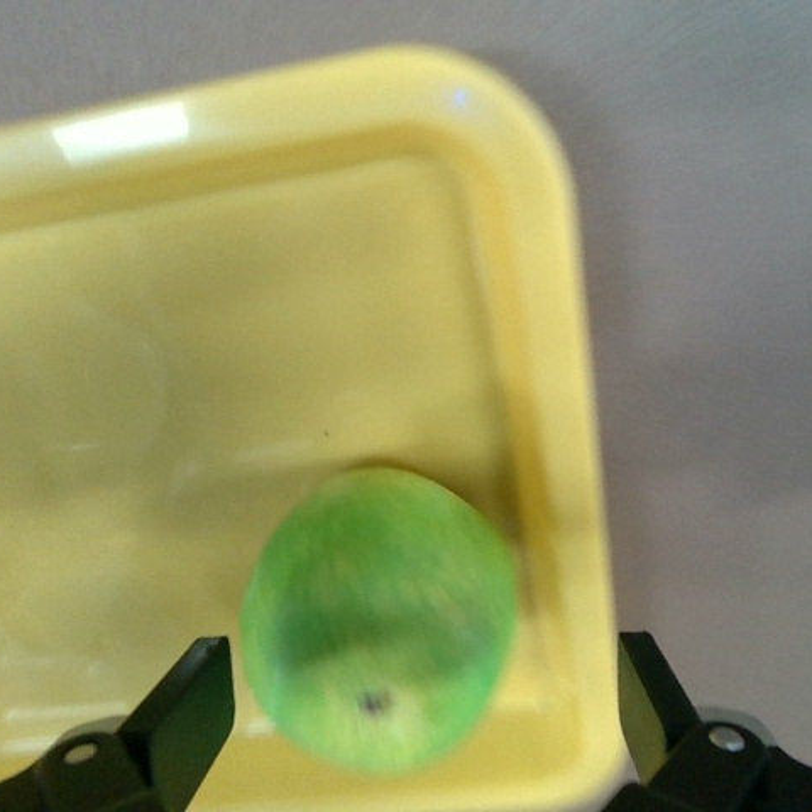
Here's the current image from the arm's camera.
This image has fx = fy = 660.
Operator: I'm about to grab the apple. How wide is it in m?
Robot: 0.074 m
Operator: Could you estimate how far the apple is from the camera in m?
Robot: 0.166 m
